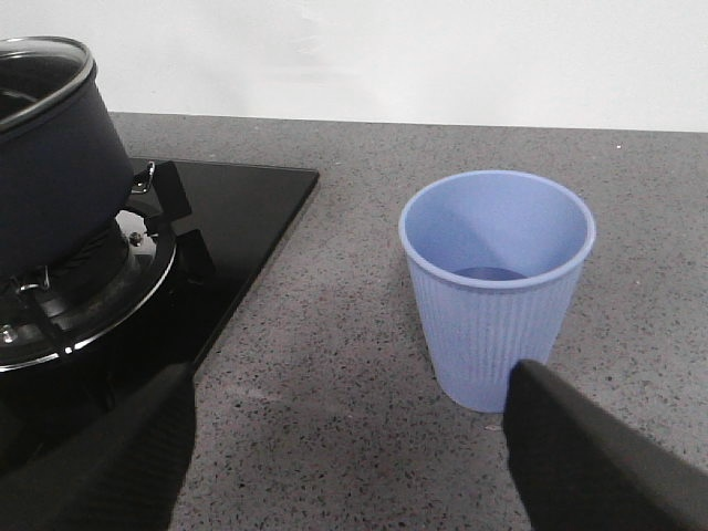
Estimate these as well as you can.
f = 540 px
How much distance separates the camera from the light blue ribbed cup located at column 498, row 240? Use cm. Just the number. 27.1
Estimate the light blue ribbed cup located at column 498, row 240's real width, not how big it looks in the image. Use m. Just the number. 0.072
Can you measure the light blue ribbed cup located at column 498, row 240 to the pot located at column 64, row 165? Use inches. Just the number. 9.7
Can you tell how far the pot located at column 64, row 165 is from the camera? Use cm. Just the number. 31.2
